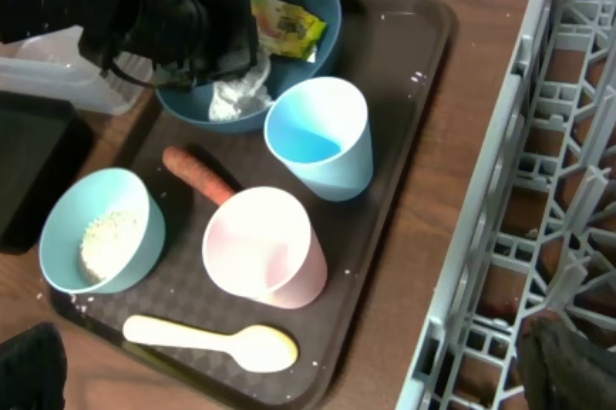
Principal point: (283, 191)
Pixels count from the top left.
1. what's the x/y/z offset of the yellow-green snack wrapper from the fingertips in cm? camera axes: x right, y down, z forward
(1.0, -19.5, 36.1)
